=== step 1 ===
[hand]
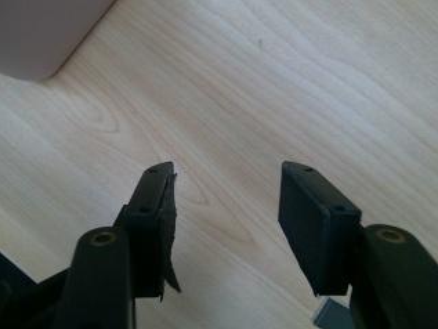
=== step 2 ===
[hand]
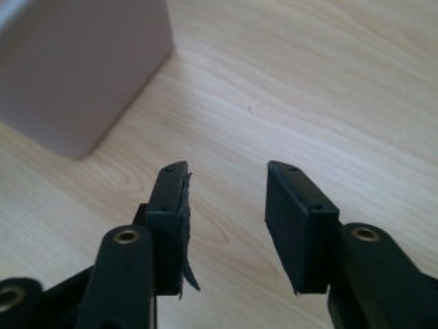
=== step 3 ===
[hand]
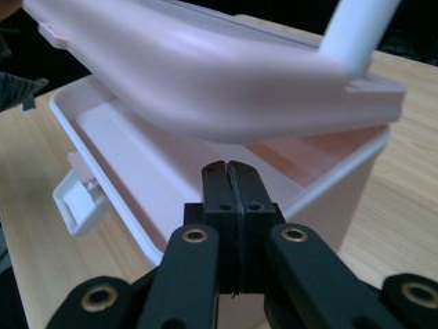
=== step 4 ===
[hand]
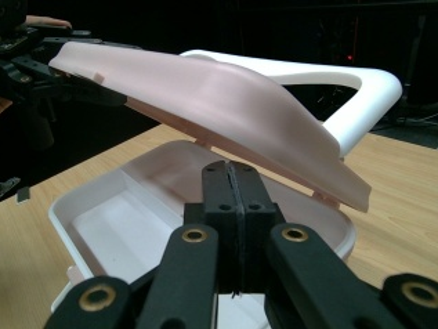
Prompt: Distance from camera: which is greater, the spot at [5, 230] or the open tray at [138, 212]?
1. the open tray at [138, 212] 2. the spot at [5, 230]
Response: 2. the spot at [5, 230]

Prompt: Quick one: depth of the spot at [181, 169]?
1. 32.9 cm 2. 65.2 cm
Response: 1. 32.9 cm

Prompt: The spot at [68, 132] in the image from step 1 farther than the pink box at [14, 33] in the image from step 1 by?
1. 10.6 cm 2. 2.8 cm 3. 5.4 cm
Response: 3. 5.4 cm

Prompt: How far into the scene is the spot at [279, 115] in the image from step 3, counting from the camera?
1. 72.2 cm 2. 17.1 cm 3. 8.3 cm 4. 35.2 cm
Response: 3. 8.3 cm

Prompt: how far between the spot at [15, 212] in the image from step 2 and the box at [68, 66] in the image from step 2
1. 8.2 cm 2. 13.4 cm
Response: 2. 13.4 cm

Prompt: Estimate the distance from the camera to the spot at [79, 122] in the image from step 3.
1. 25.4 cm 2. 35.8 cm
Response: 1. 25.4 cm

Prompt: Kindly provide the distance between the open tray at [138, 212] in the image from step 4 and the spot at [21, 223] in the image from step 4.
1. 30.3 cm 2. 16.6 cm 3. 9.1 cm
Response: 1. 30.3 cm

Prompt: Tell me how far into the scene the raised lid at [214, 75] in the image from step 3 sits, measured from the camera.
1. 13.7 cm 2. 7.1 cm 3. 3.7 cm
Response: 2. 7.1 cm

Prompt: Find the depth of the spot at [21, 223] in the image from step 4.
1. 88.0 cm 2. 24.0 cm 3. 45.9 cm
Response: 3. 45.9 cm

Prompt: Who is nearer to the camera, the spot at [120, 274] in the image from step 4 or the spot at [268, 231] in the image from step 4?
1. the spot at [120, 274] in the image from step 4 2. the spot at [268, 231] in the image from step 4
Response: 2. the spot at [268, 231] in the image from step 4

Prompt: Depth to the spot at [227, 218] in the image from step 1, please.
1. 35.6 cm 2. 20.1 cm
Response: 2. 20.1 cm

